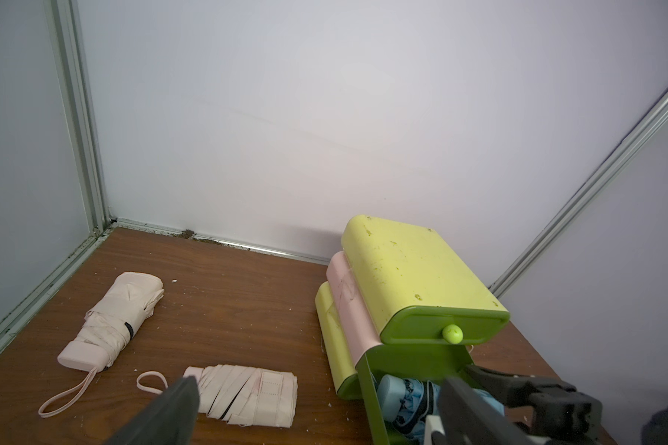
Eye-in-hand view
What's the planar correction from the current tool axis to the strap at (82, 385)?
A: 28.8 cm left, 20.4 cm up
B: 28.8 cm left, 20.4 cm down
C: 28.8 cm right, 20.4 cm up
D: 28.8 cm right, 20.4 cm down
B
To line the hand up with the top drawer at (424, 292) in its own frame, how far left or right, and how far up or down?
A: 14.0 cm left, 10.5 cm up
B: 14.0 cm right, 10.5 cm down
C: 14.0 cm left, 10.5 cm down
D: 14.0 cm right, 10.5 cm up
B
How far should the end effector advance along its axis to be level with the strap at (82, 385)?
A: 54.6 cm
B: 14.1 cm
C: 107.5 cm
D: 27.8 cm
B
